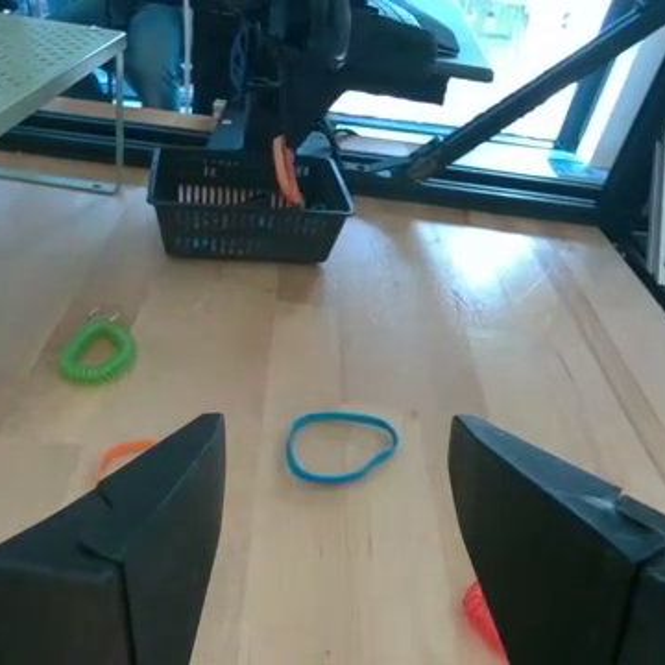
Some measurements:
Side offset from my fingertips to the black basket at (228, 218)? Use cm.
It's 5.1 centimetres to the left.
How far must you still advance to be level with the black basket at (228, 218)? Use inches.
The black basket at (228, 218) is 14.0 inches ahead.
